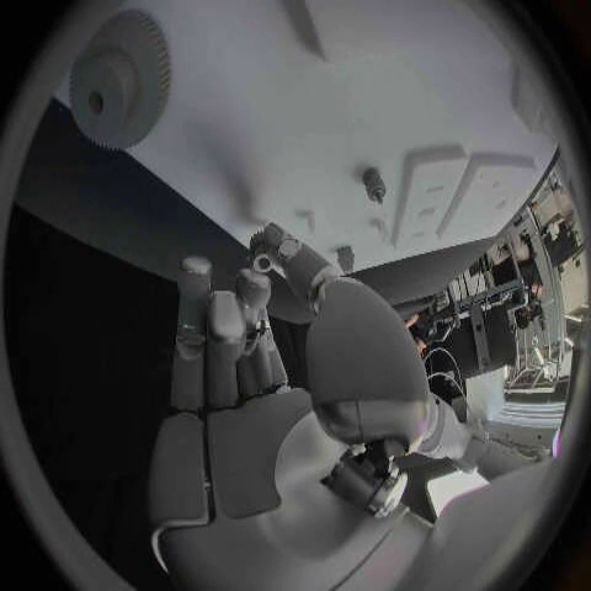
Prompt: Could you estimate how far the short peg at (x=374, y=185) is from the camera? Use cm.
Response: It's roughly 9.5cm from the lens.

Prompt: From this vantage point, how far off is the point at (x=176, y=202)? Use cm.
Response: Around 10.9cm.

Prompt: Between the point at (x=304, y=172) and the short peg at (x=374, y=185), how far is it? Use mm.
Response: 48mm or so.

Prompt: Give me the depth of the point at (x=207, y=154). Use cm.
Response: It's roughly 8.0cm from the lens.

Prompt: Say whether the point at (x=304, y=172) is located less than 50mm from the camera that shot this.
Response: no

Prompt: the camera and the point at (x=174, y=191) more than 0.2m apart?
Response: no

